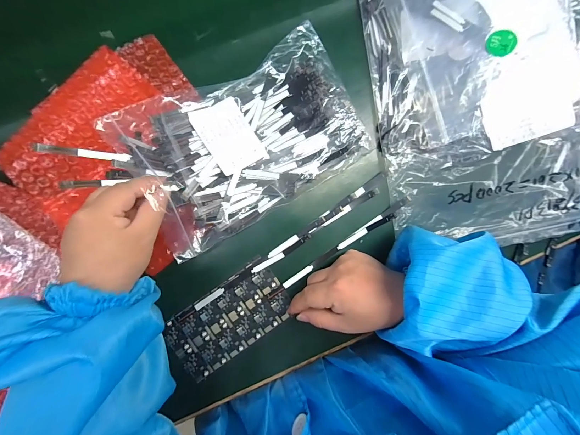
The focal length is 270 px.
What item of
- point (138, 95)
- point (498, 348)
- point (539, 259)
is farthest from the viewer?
point (539, 259)

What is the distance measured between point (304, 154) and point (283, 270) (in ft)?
0.417

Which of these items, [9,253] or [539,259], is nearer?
[9,253]

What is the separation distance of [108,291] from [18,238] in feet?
0.528

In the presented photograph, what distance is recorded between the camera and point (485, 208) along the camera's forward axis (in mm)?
309

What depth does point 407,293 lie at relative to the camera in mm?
214

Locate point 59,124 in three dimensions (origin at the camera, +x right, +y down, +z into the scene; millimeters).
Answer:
(-206, -83, 241)

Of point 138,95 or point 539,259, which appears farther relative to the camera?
point 539,259

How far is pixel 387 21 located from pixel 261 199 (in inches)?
9.15

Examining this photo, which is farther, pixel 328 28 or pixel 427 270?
pixel 328 28

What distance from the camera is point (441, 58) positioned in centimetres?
27.2

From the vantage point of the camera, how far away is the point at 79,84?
0.785 feet

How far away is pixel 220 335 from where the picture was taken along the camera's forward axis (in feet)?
0.958

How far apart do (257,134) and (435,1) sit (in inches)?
8.70

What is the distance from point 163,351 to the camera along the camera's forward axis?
0.785 ft

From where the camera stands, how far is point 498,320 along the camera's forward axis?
204mm

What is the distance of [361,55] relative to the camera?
295mm

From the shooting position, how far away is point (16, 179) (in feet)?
0.799

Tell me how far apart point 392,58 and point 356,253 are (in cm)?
21.4

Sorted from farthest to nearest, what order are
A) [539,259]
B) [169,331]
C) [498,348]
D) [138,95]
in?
1. [539,259]
2. [169,331]
3. [138,95]
4. [498,348]

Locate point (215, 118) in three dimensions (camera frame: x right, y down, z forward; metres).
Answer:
(-0.077, -0.102, 0.275)

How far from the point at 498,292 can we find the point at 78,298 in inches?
11.95

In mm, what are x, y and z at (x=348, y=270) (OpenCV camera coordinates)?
(56, 50, 257)
